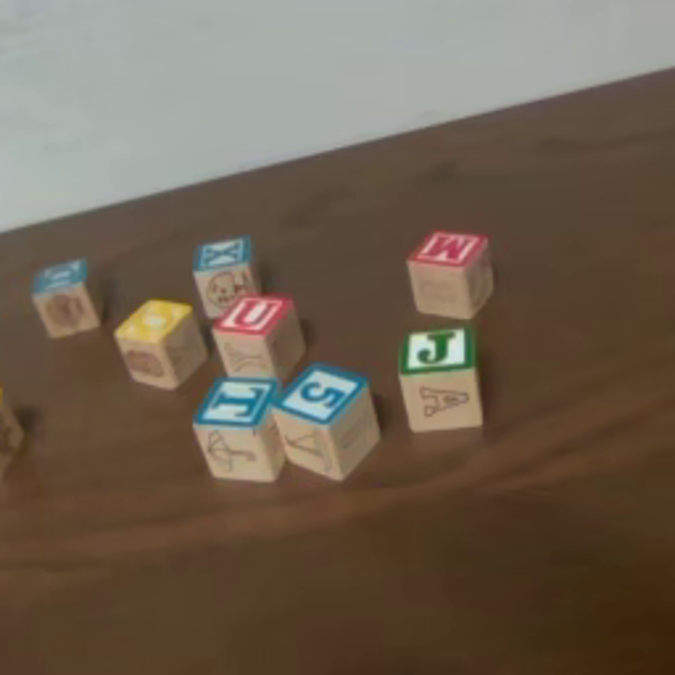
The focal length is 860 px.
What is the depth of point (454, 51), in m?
0.592
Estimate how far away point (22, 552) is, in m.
0.352
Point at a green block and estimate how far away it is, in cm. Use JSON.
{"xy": [436, 349], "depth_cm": 35.1}
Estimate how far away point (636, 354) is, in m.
0.363
